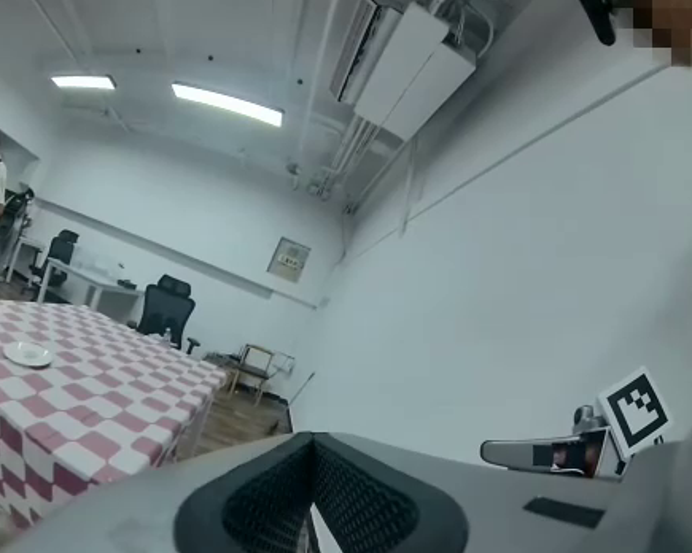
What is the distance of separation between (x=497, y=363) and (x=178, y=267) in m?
3.470

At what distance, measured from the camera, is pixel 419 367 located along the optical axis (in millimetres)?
994

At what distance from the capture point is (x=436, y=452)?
0.667m

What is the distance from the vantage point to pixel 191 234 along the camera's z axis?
2.895 meters

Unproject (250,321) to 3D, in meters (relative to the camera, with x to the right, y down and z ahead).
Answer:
(-1.266, 0.588, 3.005)

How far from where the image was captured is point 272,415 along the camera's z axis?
2.400m

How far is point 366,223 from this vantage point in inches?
119.02

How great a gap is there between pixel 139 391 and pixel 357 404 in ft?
3.725

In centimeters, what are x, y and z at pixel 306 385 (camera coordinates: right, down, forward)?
(-41.8, 119.2, 243.9)

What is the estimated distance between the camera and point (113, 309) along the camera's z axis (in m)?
2.237

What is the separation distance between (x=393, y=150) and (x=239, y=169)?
218.2 centimetres

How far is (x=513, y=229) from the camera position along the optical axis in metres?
0.838

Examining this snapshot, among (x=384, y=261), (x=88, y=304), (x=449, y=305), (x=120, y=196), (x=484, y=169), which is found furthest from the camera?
(x=120, y=196)

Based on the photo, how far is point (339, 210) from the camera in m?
3.661

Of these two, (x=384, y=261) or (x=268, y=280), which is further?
(x=268, y=280)

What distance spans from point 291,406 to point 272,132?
338.2 centimetres

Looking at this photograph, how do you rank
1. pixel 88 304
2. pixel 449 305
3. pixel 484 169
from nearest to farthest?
pixel 449 305 < pixel 484 169 < pixel 88 304

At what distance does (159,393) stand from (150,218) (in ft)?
10.667

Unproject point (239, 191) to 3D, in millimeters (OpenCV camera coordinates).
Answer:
(-1474, -1258, 3208)

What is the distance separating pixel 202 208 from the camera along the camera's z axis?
2.996 metres

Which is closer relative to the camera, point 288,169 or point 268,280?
point 288,169

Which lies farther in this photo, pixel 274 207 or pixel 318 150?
pixel 274 207

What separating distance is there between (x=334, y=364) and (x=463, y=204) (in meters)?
1.499
